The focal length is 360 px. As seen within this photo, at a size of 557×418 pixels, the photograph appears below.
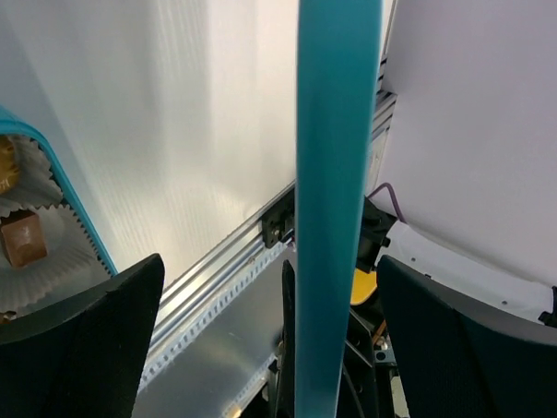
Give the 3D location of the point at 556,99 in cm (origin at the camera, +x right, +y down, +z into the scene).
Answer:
(42.8, -16.9, 55.5)

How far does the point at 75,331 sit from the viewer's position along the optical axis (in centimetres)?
7.5

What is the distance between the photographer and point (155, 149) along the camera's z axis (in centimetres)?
29.8

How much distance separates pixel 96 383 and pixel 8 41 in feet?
0.630

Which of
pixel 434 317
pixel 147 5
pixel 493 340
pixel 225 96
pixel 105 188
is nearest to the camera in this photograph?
pixel 493 340

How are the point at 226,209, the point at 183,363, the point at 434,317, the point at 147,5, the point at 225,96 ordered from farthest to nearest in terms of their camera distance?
the point at 183,363 > the point at 226,209 > the point at 225,96 > the point at 147,5 > the point at 434,317

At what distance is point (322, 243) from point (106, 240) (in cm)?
25.6

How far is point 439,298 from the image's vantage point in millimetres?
94

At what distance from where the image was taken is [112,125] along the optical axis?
0.257 m

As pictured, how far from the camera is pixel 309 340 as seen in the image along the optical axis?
0.374 feet

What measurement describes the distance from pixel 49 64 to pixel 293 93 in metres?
0.272

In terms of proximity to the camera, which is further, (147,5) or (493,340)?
(147,5)

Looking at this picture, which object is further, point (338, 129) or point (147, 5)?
point (147, 5)

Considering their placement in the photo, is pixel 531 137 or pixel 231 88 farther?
pixel 531 137

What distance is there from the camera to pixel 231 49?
0.317 metres

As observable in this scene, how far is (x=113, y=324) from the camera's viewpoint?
0.093 metres

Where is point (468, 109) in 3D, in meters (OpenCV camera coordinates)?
(0.340, -0.178, 0.645)

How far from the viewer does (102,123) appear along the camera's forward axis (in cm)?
25.0

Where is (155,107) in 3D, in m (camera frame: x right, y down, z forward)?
(-0.095, -0.078, 0.280)

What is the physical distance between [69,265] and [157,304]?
0.158 m

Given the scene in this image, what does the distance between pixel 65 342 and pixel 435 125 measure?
0.743 m

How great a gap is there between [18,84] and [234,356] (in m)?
0.567

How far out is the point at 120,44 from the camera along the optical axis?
0.775ft
